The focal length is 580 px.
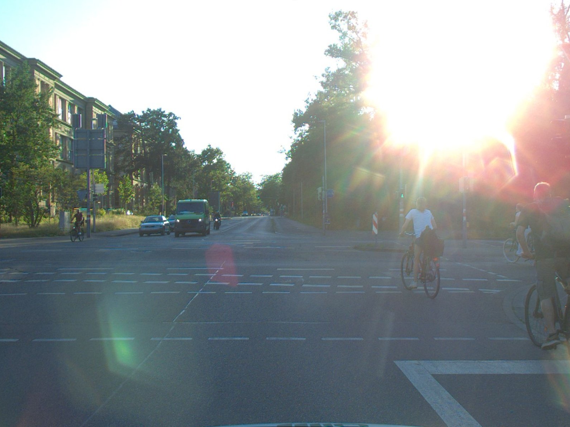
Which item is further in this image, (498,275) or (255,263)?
(255,263)

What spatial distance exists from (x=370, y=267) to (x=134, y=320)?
8.57 meters

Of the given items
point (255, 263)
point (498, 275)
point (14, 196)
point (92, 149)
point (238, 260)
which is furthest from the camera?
point (14, 196)

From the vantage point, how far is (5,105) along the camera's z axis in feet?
139

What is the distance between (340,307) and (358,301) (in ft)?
2.47

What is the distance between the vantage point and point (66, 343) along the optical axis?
22.2ft

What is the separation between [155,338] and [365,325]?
9.08 ft

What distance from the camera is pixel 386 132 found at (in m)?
43.0

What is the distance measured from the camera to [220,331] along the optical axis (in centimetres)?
748

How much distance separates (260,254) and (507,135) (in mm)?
37763

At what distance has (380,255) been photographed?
1962 centimetres

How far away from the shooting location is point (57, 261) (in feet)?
59.9

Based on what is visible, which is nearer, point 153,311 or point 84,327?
point 84,327

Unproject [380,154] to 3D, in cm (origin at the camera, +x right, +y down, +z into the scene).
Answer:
(693, -409, 4173)

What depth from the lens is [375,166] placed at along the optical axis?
146 feet

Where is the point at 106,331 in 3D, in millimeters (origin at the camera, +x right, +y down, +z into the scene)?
(-2299, 1446, 7454)

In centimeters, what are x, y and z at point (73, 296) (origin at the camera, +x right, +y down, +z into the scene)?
(-386, 145, 1058)

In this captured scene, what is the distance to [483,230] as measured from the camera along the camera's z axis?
3343 cm

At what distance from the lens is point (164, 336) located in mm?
7189

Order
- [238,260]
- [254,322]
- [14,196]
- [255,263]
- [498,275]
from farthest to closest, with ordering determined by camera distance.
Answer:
[14,196] > [238,260] > [255,263] > [498,275] > [254,322]

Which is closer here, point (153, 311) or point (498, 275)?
point (153, 311)

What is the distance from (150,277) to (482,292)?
7.45 meters

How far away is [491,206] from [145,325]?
122 feet
